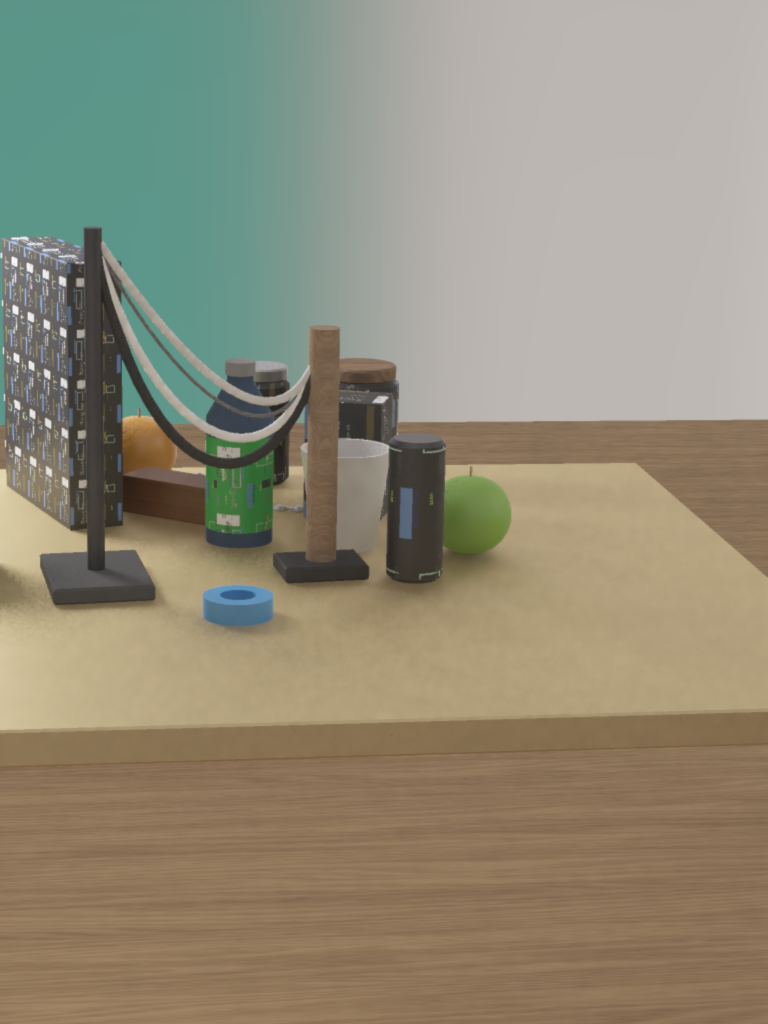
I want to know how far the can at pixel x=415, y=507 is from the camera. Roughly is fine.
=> About 2.0 m.
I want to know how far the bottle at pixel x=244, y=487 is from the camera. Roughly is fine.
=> About 2.1 m.
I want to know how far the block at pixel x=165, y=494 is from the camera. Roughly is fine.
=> About 2.2 m.
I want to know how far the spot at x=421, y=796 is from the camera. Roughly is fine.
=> About 3.7 m.
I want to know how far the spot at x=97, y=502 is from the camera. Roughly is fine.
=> About 1.9 m.
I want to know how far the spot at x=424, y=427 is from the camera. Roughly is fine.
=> About 6.7 m.
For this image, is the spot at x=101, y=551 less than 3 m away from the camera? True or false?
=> True.
